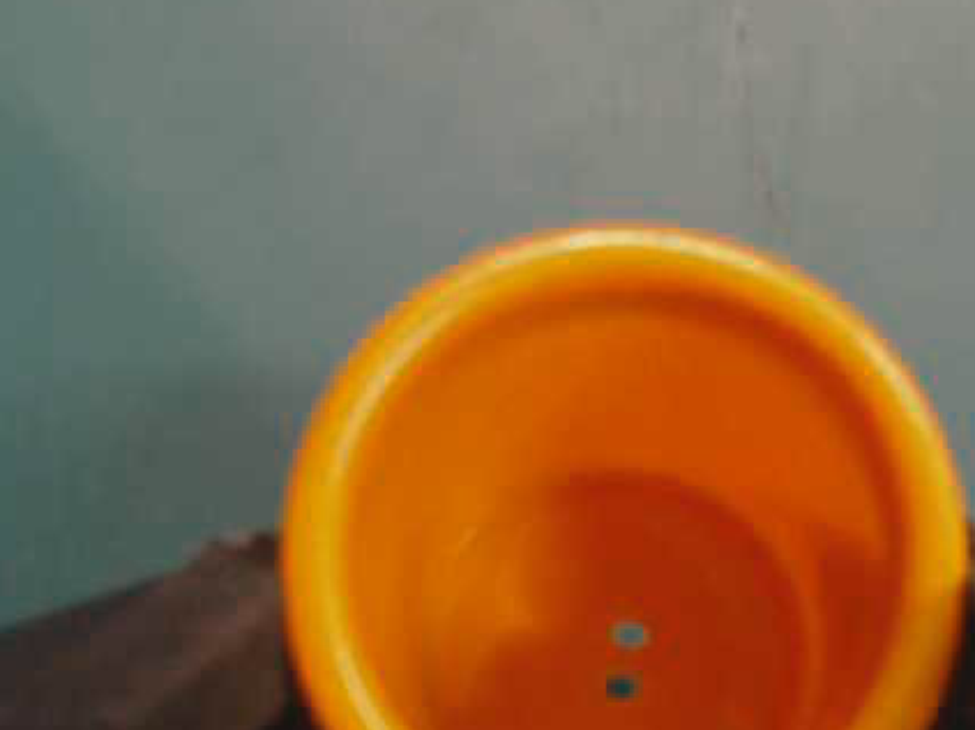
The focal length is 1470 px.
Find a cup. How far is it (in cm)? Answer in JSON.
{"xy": [625, 558], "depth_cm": 16.3}
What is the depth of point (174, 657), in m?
0.096
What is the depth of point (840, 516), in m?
0.141
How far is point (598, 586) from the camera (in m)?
0.163
